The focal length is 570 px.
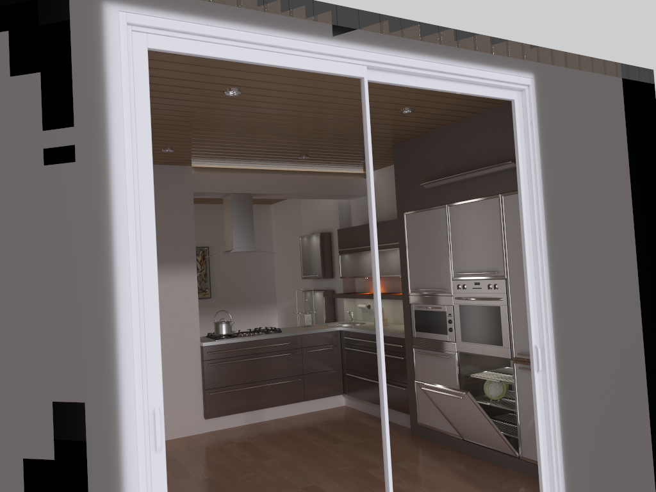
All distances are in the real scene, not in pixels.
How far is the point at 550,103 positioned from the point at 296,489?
3.10m

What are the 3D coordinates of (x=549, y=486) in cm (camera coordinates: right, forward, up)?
(126, 323, -137)

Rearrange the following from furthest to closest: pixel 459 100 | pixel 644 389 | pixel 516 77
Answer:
pixel 459 100 > pixel 644 389 > pixel 516 77

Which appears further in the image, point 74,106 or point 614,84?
point 614,84

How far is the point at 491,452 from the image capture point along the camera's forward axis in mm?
4388

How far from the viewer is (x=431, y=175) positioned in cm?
491

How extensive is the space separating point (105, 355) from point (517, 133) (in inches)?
98.4

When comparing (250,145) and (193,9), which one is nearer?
(193,9)

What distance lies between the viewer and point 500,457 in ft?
14.1

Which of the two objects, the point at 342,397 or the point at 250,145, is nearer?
the point at 250,145

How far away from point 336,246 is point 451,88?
4.34m

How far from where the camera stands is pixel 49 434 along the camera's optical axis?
198 cm

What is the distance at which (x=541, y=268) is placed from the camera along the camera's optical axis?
327 cm

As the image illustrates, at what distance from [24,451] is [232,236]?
420 centimetres

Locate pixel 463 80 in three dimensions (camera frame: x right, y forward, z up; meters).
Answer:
(0.74, 3.08, 0.90)

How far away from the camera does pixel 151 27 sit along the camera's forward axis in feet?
7.42

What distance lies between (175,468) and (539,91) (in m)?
3.94

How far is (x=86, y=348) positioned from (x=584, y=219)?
2.85 m

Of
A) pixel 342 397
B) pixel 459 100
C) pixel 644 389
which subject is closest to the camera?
pixel 644 389

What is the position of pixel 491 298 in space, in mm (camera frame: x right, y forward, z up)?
(1233, 4297, -400)

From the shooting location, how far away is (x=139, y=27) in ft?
7.37

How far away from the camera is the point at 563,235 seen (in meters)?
3.34

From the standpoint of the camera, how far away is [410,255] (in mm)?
5206
